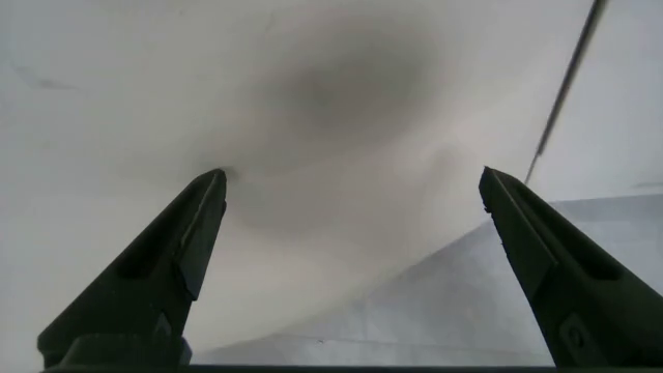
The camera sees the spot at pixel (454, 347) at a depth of 598 mm.
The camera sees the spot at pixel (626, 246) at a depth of 536 mm.
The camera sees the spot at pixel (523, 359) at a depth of 554 mm.
